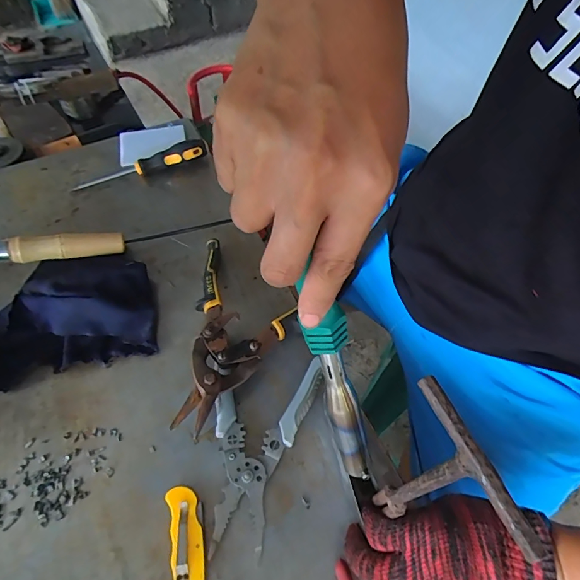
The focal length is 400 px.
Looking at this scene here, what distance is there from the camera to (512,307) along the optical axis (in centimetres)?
36.0

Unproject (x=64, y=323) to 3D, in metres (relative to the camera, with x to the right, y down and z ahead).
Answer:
(-0.243, 0.036, 0.432)

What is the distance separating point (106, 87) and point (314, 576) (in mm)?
1055

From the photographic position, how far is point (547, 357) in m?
0.366

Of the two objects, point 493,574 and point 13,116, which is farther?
point 13,116

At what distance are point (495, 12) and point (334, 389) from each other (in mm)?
1403

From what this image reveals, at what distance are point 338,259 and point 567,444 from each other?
334 millimetres

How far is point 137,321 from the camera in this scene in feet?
1.485

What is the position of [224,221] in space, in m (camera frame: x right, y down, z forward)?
(-0.089, -0.092, 0.541)

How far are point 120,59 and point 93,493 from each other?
244.9 centimetres

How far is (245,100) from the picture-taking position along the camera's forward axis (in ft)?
0.520

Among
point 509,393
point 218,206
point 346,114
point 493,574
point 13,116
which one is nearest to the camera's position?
point 346,114

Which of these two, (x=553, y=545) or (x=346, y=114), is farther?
(x=553, y=545)

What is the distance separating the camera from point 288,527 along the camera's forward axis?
1.159ft

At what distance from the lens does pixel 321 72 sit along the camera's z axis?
158mm

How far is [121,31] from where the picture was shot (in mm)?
2219

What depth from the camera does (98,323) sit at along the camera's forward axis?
0.439 metres

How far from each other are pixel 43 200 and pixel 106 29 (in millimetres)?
2117

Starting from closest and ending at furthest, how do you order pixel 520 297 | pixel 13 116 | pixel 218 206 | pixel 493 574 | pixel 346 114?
pixel 346 114 < pixel 493 574 < pixel 520 297 < pixel 218 206 < pixel 13 116

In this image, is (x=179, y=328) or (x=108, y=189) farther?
(x=108, y=189)

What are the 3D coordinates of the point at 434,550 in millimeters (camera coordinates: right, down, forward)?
(102, 184, 282)

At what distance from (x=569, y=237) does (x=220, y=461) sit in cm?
34.2

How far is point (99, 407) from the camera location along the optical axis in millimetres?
411
